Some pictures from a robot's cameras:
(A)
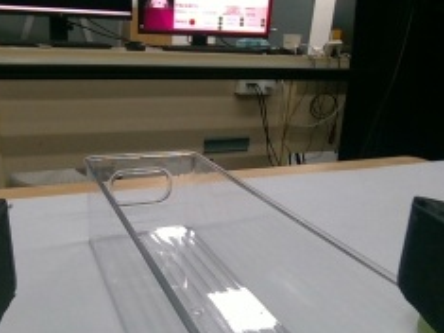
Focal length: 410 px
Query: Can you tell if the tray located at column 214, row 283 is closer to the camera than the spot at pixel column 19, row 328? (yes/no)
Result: No.
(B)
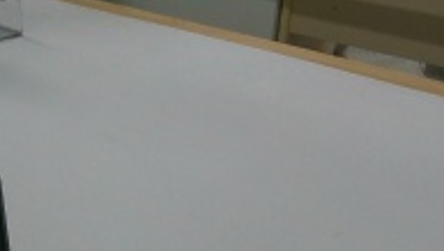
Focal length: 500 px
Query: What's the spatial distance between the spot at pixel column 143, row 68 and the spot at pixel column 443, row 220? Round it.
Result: Around 0.26 m.
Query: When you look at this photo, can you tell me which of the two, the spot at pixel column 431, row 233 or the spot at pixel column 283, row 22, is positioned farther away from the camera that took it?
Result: The spot at pixel column 283, row 22.
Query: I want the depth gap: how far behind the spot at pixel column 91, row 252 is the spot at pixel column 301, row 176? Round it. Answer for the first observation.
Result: Around 0.24 m.
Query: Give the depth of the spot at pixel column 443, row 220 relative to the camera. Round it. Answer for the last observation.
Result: Around 0.26 m.
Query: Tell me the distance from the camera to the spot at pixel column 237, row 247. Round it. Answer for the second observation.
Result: Around 0.23 m.
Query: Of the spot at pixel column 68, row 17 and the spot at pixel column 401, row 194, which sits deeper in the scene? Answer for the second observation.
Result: The spot at pixel column 68, row 17.
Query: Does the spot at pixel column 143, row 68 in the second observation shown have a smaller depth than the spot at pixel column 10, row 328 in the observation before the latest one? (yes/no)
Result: No.
